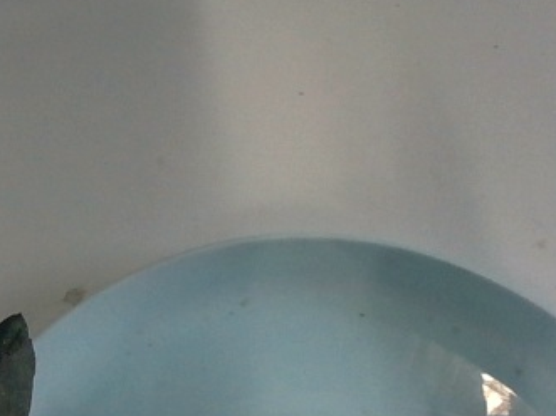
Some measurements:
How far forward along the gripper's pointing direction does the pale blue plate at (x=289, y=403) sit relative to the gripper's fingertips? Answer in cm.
3.5 cm along the approach axis.
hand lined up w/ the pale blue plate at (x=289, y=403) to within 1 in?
no
